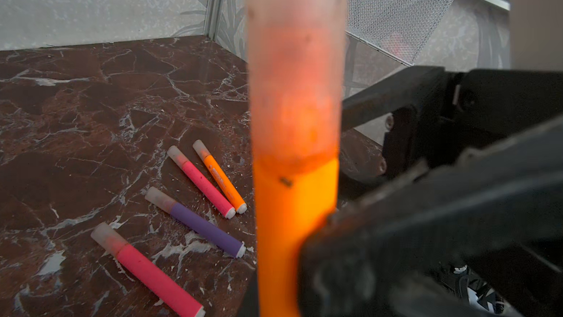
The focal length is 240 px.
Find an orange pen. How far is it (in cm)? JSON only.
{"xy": [229, 190], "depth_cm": 33.4}
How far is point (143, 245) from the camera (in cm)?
25.6
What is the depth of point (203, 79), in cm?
55.4
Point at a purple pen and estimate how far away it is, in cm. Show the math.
Position in the image: (227, 243)
Edges: (147, 191), (243, 253)
Size in the image = √((243 − 147)² + (253 − 191)²) = 114 px
True size ≈ 13.4 cm
Distance = focal length × true size ÷ size in the image = 240 × 13.4 ÷ 114 = 28.2 cm
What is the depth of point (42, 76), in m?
0.38
